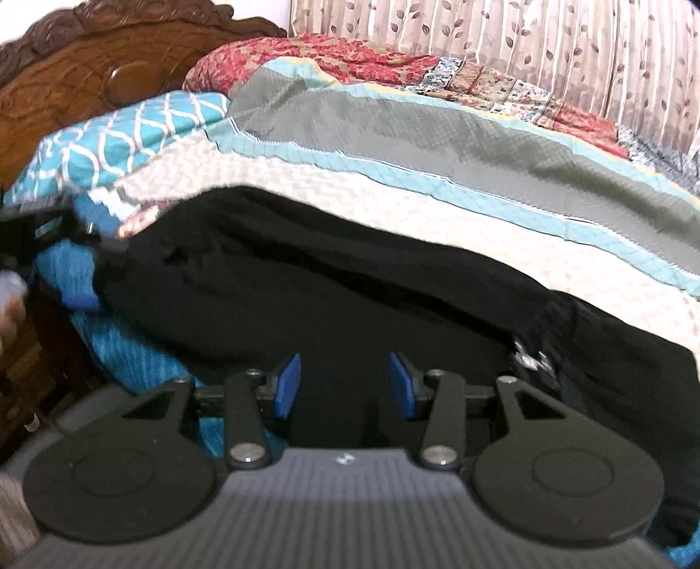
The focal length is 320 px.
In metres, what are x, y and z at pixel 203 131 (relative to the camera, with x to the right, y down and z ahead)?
(-0.358, -0.386, 0.718)

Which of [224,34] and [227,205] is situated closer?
[227,205]

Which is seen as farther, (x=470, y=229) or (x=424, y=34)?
(x=424, y=34)

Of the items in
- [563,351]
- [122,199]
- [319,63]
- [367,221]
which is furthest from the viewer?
[319,63]

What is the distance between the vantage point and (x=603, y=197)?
0.491 metres

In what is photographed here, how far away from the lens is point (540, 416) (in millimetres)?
68

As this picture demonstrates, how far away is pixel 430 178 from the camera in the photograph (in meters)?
0.543

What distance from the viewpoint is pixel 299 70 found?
800 millimetres

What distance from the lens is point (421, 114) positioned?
663 mm

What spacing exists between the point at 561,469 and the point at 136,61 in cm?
124.3

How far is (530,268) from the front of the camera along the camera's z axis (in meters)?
0.344

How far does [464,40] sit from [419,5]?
253mm

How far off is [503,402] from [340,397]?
13.8cm

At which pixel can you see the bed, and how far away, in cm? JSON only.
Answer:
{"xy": [394, 206], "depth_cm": 45.0}

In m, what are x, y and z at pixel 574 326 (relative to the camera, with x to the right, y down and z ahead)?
(0.185, 0.035, 0.213)

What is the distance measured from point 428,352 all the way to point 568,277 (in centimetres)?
23.3

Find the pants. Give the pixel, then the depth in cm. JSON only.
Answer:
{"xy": [350, 307], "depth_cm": 26.4}

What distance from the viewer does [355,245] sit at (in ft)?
1.005

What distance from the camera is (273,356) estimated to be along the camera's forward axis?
8.26 inches
